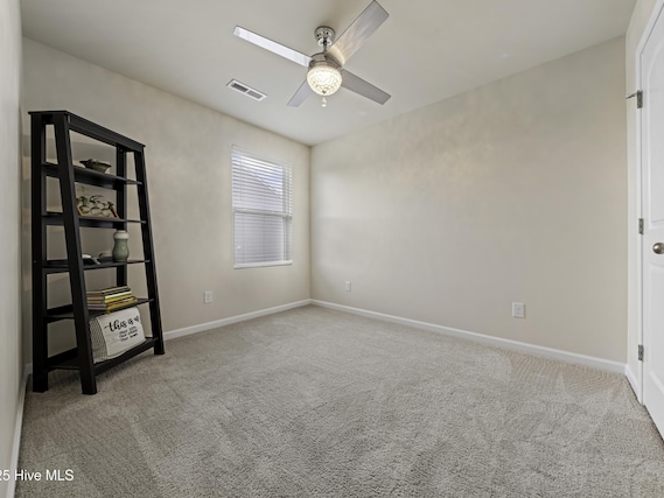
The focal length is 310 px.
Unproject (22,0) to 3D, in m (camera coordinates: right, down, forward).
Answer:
(-1.88, -1.52, 1.94)

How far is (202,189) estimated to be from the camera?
3.38m

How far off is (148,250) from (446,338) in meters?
2.86

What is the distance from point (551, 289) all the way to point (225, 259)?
3247 mm

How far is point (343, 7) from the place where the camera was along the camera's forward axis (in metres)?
1.91

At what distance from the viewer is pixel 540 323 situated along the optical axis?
2.56 m

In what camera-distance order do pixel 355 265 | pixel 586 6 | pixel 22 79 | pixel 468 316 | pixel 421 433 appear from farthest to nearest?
1. pixel 355 265
2. pixel 468 316
3. pixel 22 79
4. pixel 586 6
5. pixel 421 433

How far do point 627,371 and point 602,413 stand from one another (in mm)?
688

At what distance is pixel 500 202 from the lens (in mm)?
2771

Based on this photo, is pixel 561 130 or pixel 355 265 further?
pixel 355 265

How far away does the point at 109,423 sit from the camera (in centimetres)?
169

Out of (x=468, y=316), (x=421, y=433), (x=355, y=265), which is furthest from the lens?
(x=355, y=265)

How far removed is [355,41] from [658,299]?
2194 millimetres

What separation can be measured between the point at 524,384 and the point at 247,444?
1.80m

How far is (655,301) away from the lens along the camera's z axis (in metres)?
1.61

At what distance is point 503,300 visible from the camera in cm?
277

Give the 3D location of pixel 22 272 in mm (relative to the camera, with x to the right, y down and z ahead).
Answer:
(-2164, 164, 2234)

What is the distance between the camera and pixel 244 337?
10.3ft

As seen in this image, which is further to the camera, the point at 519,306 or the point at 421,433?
the point at 519,306

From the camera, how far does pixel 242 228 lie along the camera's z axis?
386cm

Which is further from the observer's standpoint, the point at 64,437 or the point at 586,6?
the point at 586,6

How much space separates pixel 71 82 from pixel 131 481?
2852 millimetres

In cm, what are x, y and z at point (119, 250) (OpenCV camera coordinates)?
(-168, 1, 251)
